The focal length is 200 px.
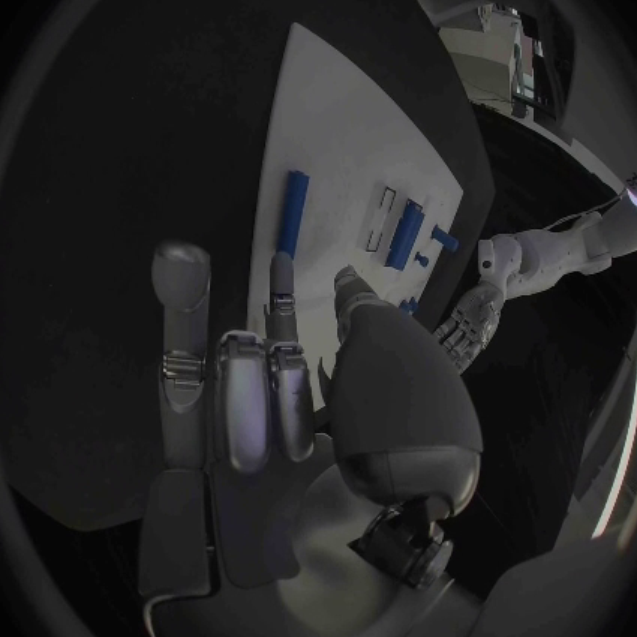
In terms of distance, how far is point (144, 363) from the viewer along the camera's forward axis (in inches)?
4.75

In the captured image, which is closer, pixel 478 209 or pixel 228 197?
pixel 228 197

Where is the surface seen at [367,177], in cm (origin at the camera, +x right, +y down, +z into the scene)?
(4.6, -10.4, 16.8)

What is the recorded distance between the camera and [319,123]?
4.62 inches

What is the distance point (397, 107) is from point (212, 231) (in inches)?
7.41

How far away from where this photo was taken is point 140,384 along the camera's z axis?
0.124 m

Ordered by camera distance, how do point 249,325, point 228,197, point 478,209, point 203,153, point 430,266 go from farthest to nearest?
point 478,209
point 430,266
point 249,325
point 228,197
point 203,153

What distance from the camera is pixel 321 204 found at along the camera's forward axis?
15.4 centimetres

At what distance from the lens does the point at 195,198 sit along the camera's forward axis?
0.320 ft

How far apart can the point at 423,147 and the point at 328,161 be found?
14.4 cm

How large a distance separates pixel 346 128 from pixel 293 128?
0.158 feet

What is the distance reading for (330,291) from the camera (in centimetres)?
21.5

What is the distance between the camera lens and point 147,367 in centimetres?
12.4

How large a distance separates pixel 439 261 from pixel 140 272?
48.3cm

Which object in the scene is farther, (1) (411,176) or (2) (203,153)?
(1) (411,176)

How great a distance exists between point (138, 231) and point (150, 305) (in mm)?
42

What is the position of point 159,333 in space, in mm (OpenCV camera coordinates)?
(-117, 9, 121)

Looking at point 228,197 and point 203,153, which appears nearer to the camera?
point 203,153

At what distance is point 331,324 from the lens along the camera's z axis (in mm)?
246

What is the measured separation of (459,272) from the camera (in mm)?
562

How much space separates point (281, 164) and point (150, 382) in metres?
0.172

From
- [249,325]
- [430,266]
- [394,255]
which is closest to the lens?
[249,325]

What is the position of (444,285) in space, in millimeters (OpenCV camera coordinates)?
(354, -74, 504)
